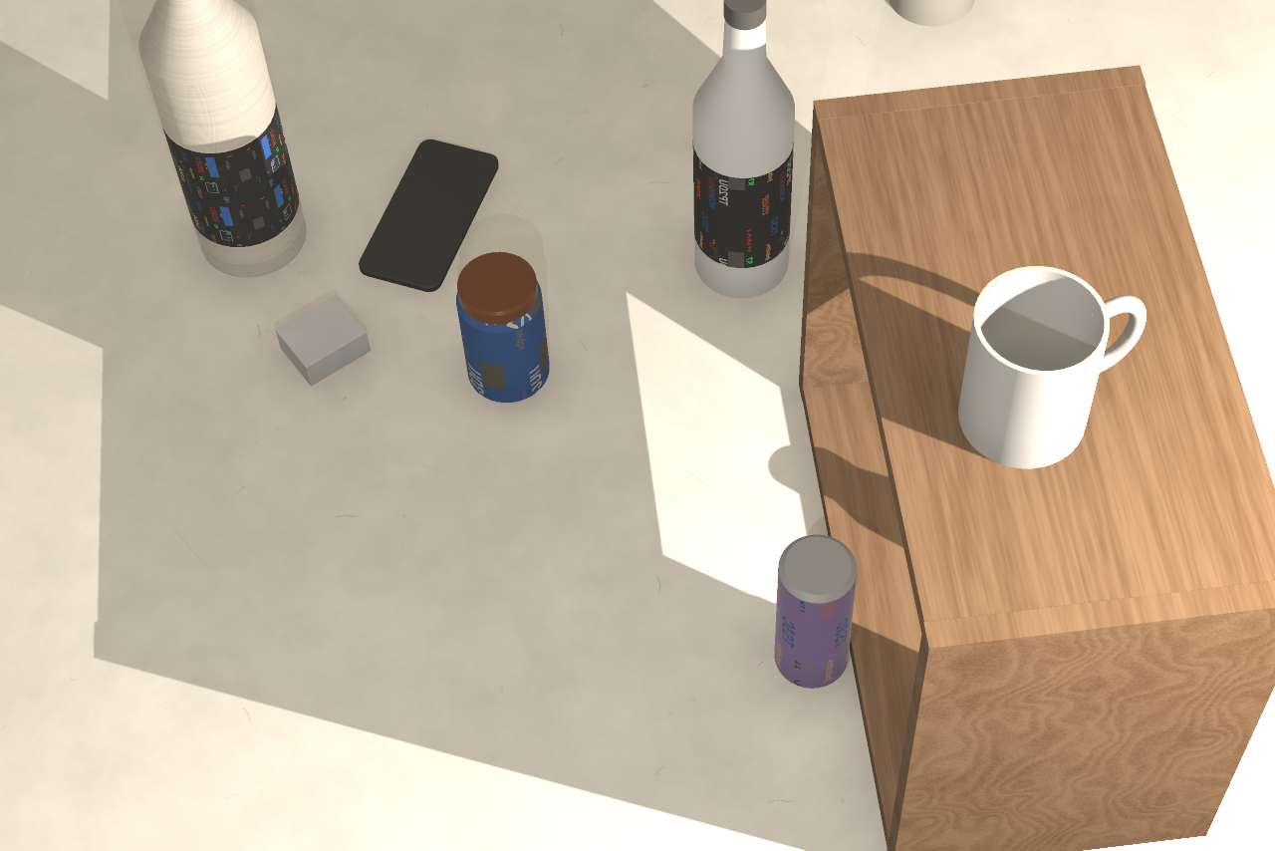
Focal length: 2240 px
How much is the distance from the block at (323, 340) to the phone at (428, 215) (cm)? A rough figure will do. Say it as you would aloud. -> sixteen centimetres
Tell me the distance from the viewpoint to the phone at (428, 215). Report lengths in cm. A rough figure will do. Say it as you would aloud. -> one hundred eighty-four centimetres
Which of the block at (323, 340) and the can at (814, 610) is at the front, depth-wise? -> the can
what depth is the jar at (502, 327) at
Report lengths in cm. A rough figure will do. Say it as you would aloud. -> one hundred sixty-six centimetres
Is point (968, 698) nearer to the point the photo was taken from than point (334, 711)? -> yes
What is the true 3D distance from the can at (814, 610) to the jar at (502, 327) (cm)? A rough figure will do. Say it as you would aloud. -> thirty-three centimetres
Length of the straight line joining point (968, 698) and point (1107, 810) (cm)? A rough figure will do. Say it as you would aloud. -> twenty-two centimetres
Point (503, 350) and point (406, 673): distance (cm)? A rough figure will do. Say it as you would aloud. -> twenty-five centimetres
